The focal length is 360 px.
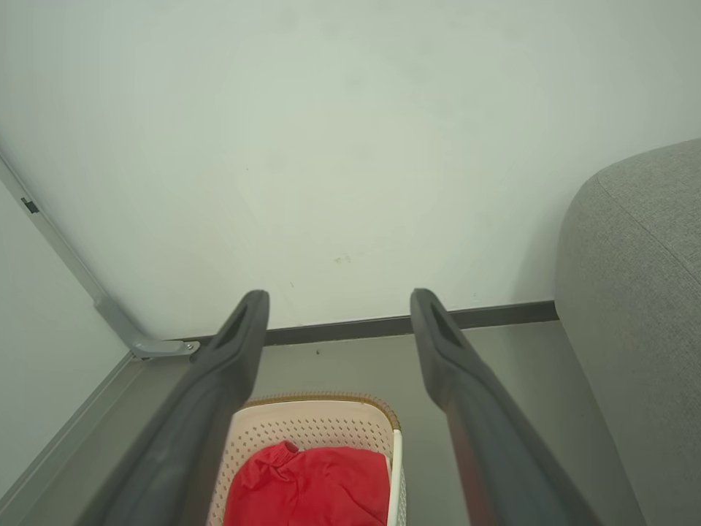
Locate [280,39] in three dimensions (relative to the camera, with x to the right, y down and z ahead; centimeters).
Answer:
(-9.7, -30.8, 51.1)

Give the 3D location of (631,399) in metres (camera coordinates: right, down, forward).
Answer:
(0.259, 0.125, 0.309)

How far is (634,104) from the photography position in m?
0.456

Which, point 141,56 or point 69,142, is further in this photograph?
point 69,142

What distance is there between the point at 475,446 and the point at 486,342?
25.56 inches

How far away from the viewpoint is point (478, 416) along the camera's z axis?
0.068m

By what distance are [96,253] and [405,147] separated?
72.6cm

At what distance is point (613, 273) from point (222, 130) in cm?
57.9

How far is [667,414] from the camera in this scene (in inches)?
9.92

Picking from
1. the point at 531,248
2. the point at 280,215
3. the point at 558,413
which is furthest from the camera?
the point at 280,215

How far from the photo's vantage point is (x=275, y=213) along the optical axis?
0.662 meters

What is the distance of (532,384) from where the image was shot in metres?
0.559

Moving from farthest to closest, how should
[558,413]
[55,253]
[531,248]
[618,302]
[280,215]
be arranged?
[55,253]
[280,215]
[531,248]
[558,413]
[618,302]

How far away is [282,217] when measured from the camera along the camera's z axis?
2.177 feet

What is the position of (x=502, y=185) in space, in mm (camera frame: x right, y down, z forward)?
(231, -118, 549)

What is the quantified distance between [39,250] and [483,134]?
34.97 inches

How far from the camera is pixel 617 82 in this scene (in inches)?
17.68

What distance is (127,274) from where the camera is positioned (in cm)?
82.6

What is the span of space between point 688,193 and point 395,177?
0.362m

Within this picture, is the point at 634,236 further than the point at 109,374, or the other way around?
the point at 109,374

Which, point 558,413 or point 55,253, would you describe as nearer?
point 558,413

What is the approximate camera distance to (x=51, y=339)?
0.730 m

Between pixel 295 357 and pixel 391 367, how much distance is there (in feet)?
0.760
